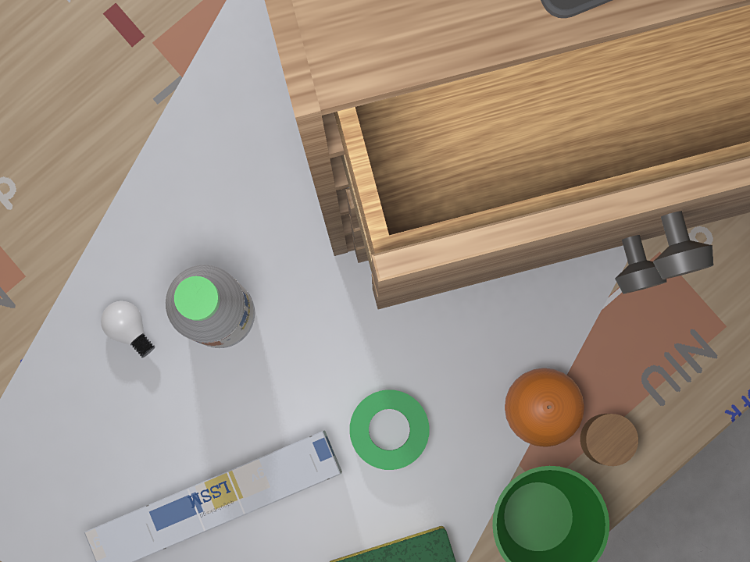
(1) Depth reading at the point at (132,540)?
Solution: 109.2 cm.
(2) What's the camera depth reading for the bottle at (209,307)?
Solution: 100.5 cm.
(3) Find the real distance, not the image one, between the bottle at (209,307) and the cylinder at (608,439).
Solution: 32.6 cm.
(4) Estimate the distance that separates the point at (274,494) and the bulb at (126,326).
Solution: 17.2 cm.
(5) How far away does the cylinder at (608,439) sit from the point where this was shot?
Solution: 111.3 cm.
